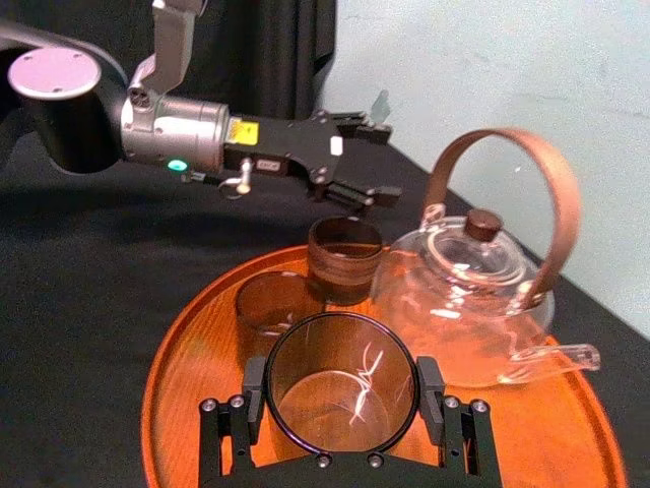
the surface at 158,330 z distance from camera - 339mm
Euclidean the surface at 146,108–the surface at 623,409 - 445mm
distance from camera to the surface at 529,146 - 251mm
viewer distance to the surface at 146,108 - 312mm
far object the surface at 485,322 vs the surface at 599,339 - the surface at 599,339
